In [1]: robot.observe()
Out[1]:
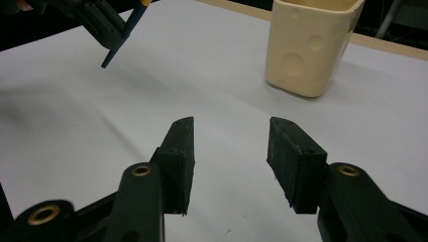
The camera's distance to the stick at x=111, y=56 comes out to 0.228 m.
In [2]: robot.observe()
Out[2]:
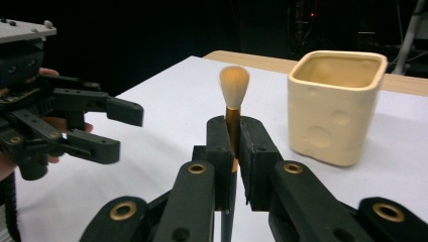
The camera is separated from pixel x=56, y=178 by 0.350 m.
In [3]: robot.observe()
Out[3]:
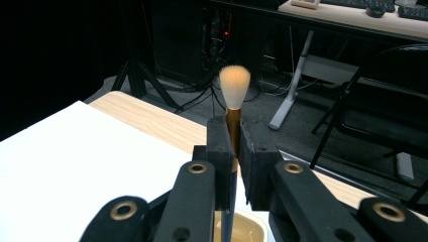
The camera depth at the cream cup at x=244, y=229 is 0.237 m.
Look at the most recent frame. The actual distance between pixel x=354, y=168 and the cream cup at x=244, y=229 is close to 1.269 m.
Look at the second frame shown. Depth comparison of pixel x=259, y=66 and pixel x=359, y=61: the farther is pixel x=259, y=66.
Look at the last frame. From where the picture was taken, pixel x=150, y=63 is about 1.574 m away.
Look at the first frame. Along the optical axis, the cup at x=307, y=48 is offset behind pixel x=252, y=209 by 0.047 m.
